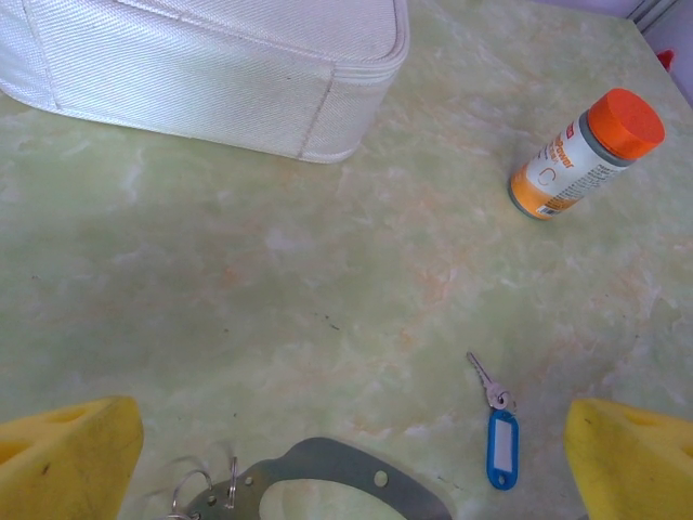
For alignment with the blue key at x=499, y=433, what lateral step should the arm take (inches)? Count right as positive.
+3.8

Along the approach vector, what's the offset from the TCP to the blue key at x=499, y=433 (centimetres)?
12.0

